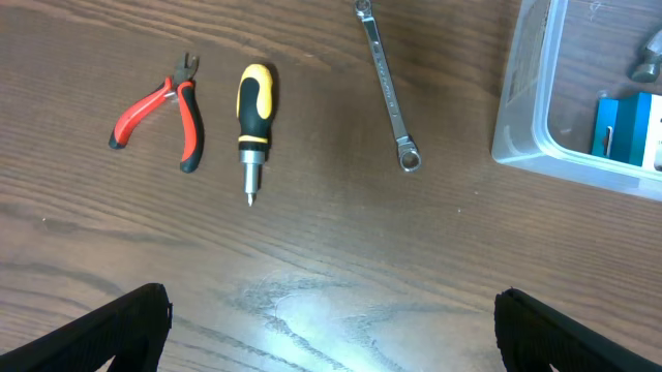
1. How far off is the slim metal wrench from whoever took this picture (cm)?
I'd estimate 29.4 cm.
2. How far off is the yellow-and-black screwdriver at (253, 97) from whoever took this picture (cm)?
I'd estimate 27.9 cm.
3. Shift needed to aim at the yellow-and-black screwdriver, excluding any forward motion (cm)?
I'd say 6.6 cm left and 1.6 cm up.
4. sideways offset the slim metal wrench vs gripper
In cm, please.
6.7 cm right, more or less.
